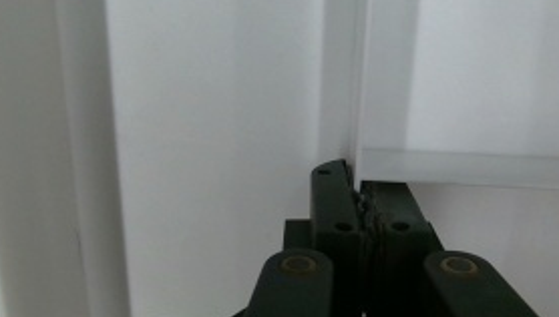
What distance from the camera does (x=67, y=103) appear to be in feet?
0.561

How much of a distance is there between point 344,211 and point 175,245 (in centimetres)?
10.5

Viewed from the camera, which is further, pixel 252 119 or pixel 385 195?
pixel 252 119

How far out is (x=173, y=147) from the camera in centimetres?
16.7

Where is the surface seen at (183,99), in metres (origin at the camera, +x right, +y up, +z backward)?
(-0.034, 0.021, -0.161)

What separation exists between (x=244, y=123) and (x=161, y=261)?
68mm

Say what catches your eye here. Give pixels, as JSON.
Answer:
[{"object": "cross wall", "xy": [533, 175]}, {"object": "thin white divider", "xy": [356, 57]}]

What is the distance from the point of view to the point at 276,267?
0.239 ft

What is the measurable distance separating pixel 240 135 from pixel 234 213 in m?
0.031

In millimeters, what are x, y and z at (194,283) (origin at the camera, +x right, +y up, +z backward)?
(-34, -51, -178)

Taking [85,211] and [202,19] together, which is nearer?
[202,19]

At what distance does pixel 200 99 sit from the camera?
15.9 cm

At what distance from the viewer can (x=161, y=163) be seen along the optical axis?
0.554ft

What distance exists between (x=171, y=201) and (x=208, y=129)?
3.3cm

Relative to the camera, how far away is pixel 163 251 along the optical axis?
17.8cm

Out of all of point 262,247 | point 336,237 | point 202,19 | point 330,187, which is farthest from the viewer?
point 262,247

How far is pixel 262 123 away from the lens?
15.5 cm

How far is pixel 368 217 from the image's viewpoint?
0.296 ft
